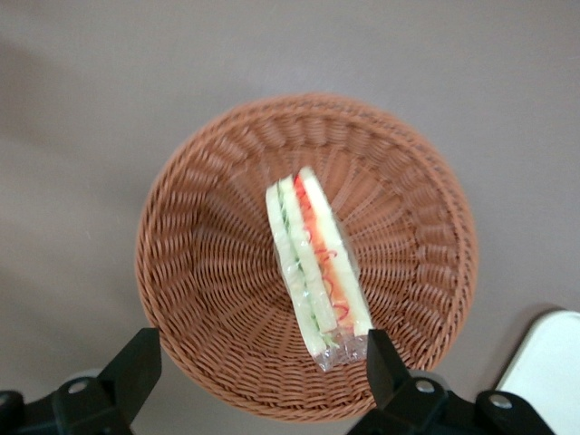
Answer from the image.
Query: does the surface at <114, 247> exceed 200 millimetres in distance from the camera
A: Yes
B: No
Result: A
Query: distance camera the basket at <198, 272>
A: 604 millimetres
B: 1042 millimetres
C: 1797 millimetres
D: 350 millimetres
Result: D
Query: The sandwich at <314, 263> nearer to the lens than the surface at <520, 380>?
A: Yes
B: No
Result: A
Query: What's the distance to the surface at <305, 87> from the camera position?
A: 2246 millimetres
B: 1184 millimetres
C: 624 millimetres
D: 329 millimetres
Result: D
